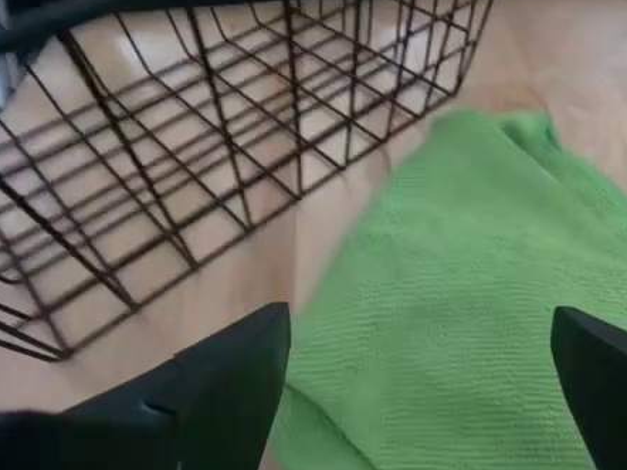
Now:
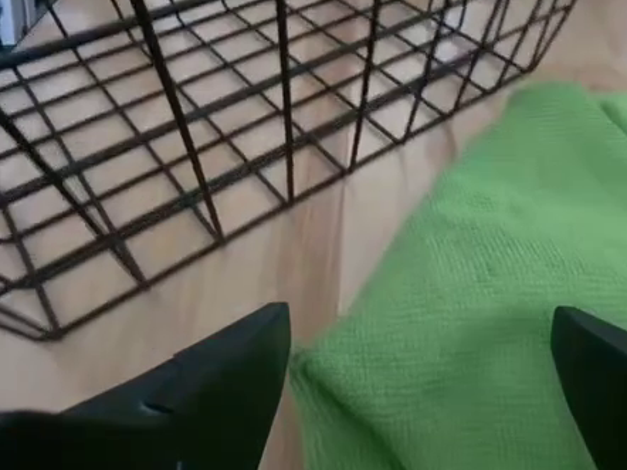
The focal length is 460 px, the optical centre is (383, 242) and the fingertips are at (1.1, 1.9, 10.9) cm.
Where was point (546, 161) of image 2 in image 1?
[458, 178]
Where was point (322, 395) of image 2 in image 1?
[290, 390]
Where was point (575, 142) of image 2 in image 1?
[482, 161]
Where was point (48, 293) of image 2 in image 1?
[56, 321]
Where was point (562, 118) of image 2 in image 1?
[472, 141]
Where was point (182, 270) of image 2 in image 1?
[165, 294]
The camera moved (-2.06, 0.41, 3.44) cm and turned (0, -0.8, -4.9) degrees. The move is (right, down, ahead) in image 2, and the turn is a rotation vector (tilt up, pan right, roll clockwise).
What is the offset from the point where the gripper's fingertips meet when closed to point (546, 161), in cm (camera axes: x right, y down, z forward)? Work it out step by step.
Same point in image 1: (458, 178)
Lens distortion: small
Corrected for the turn = (458, 178) rotated by (0, 0.8, 4.9) degrees = (470, 185)
Parallax in x = 470 - 546 = -76 px
Pixels from centre = 470 - 383 = 87 px
Depth = (focal length × move right - pixels from centre × move ahead) / parallax = (460 × (-2.06) - 87 × 3.44) / (-76) = (-947.6 - 299.28) / (-76) = -1246.88 / (-76) = 16.4 cm
Right of the camera = (x - centre x) × depth / focal length = (546 - 383) × 16.4 / 460 = 5.8 cm
Down from the camera = (y - centre y) × depth / focal length = (161 - 242) × 16.4 / 460 = -2.9 cm
Offset = (right, down, depth) - fingertips = (5.8, -2.9, 16.4) - (1.1, 1.9, 10.9) = (4.7, -4.8, 5.5) cm
Between the fingers? no
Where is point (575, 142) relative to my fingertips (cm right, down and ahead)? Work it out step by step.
Same point in image 1: (482, 161)
Lens distortion: small
Corrected for the turn = (482, 161) rotated by (0, 0.8, 4.9) degrees = (495, 170)
Parallax in x = 495 - 575 = -80 px
Pixels from centre = 495 - 383 = 112 px
Depth = (focal length × move right - pixels from centre × move ahead) / parallax = (460 × (-2.06) - 112 × 3.44) / (-80) = (-947.6 - 385.28) / (-80) = -1332.88 / (-80) = 16.7 cm
Right of the camera = (x - centre x) × depth / focal length = (575 - 383) × 16.7 / 460 = 7.0 cm
Down from the camera = (y - centre y) × depth / focal length = (142 - 242) × 16.7 / 460 = -3.6 cm
Offset = (right, down, depth) - fingertips = (7.0, -3.6, 16.7) - (1.1, 1.9, 10.9) = (5.9, -5.5, 5.8) cm
Between the fingers? no
